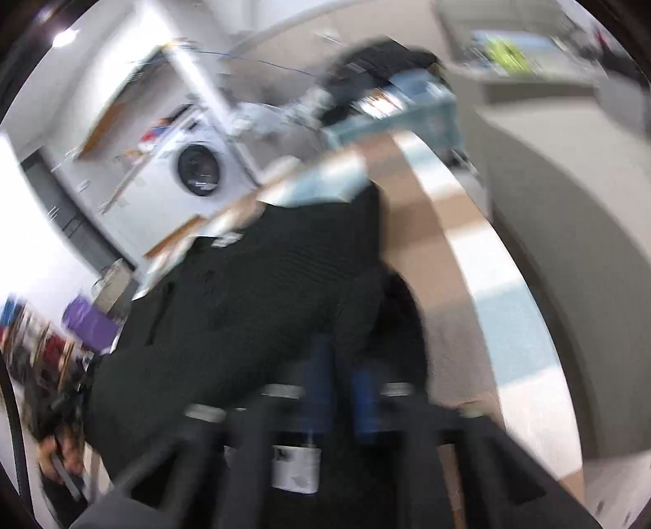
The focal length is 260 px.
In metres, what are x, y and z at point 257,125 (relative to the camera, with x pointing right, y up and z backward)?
(-0.608, 1.251, -1.984)

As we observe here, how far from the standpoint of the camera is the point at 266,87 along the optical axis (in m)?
2.562

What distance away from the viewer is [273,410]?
0.070 meters

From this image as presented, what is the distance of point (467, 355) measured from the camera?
0.142m

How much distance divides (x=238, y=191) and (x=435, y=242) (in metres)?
2.965

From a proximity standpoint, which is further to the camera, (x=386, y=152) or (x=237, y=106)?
(x=237, y=106)

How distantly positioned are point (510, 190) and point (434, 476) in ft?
1.089

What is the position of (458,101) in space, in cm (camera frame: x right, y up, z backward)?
(50.2, 63.9, -73.4)

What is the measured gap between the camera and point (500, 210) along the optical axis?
0.308m

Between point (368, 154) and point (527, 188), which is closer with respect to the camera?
point (527, 188)

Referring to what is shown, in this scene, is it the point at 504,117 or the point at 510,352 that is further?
the point at 504,117

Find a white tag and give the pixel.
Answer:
(295, 470)

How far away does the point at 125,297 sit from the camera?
5.277ft

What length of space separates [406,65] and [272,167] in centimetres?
156.7

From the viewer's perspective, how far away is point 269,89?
257.7cm

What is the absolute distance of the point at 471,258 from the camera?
191mm

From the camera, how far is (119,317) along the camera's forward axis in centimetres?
153.9

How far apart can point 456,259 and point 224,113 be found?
281.3 centimetres
